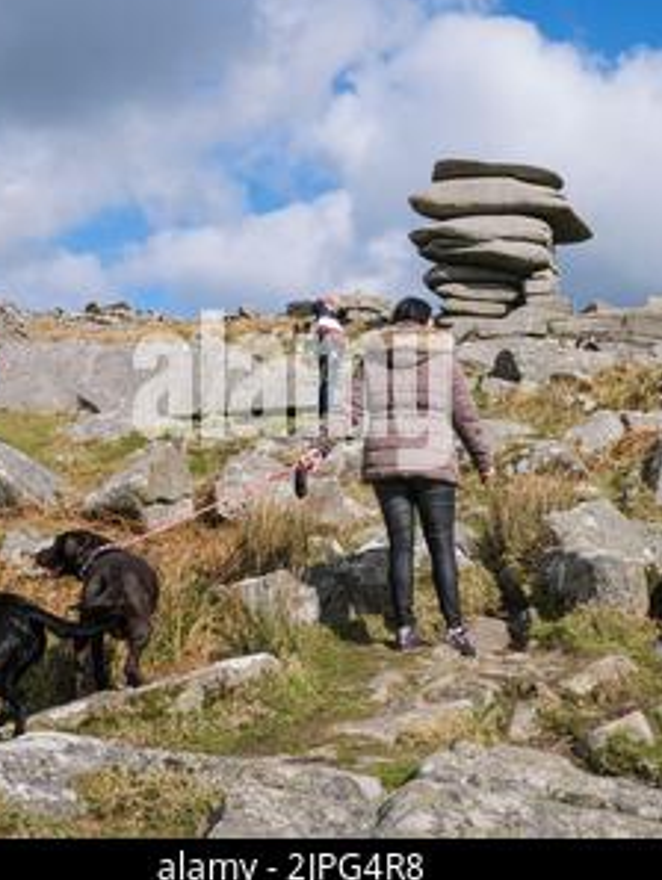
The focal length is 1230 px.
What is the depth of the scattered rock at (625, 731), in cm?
548.0
